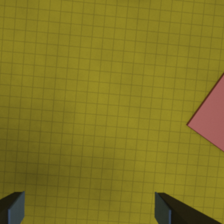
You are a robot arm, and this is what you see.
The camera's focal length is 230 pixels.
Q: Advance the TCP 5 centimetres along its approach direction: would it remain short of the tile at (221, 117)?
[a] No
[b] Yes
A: b
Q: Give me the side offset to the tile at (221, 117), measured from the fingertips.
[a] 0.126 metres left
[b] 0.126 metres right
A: b
